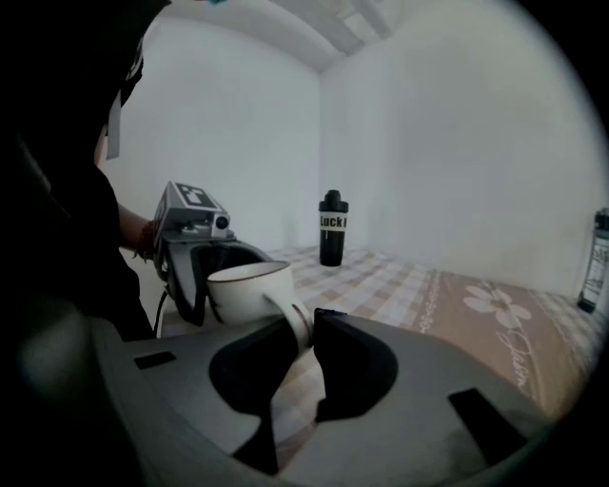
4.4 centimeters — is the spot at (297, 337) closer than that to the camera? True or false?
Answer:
false
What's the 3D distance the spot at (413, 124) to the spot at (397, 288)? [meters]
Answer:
0.558 meters
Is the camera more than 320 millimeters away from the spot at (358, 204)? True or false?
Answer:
true
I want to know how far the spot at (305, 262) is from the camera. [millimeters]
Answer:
442 millimeters
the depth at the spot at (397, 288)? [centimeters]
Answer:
27.2 centimeters
